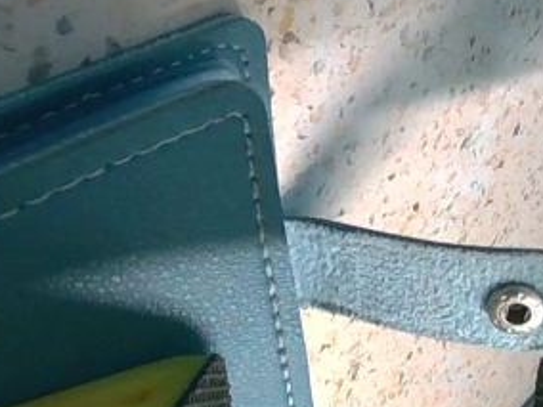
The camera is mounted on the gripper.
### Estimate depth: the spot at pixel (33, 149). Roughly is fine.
Roughly 3 inches.

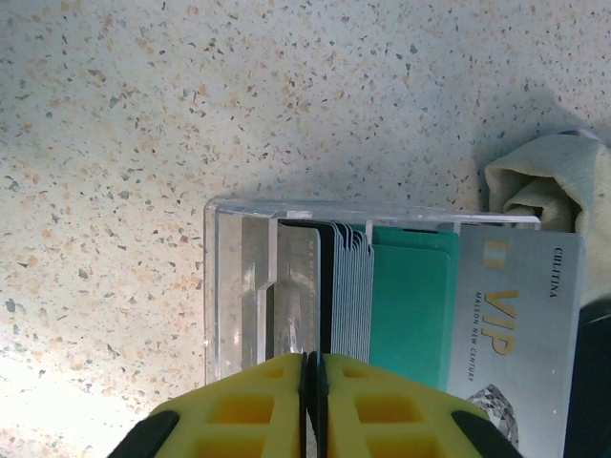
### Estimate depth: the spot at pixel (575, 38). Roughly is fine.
Roughly 9 inches.

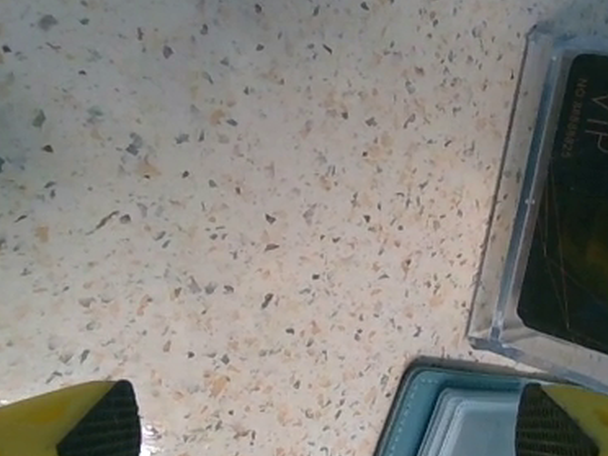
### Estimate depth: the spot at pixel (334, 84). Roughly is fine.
Roughly 6 inches.

